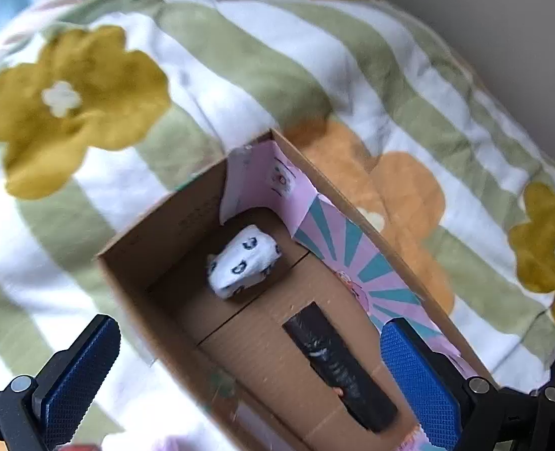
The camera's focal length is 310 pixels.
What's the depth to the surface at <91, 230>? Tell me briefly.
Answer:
26.4 centimetres or so.
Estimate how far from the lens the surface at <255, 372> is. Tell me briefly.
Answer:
Depth: 27.0 centimetres.
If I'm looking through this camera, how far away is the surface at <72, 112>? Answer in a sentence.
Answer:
I'd estimate 29.2 centimetres.
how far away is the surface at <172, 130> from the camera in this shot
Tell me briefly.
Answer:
Depth: 29.4 centimetres.
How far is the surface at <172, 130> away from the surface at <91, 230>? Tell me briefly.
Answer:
About 13.0 centimetres.
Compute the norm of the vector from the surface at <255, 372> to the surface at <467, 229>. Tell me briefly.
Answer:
Approximately 31.0 centimetres.
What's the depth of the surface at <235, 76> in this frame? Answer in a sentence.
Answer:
Its depth is about 31.9 centimetres.
